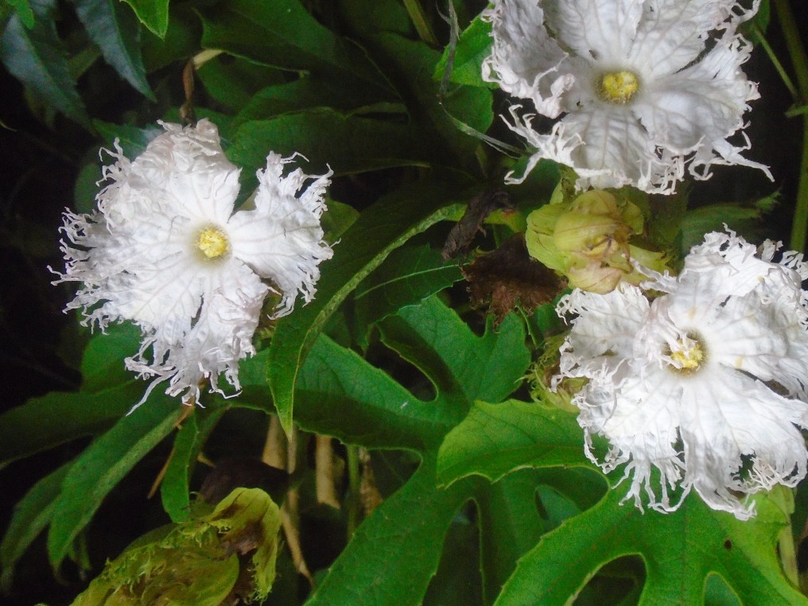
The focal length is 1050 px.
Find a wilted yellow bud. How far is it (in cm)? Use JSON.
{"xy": [592, 240], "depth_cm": 24.7}
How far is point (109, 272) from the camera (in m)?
0.283
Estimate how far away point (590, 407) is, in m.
0.275
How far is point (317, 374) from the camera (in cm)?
32.0
